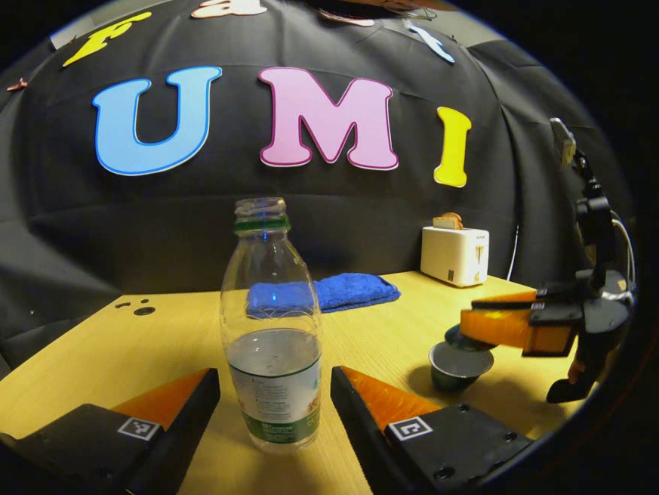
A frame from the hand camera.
I'm wondering how far the surface at (x=429, y=317) is from the surface at (x=106, y=413). I need it in cm. Format: JSON
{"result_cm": 48.8}

Tell me the distance from the viewpoint to the surface at (x=429, y=317). I need it in cm. Format: JSON
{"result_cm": 43.0}

From the camera, how far is the surface at (x=262, y=421)? I need it in cm. Format: JSON
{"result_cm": 10.8}

depth check: the surface at (x=284, y=145) beyond the surface at (x=404, y=212)? Format: JSON
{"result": false}

Work out how far the surface at (x=408, y=291) is from the camera's viewpoint. I need it in cm. Format: JSON
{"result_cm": 58.0}

How much distance separates the camera from the surface at (x=376, y=237)? I need it in cm. Format: JSON
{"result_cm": 64.8}

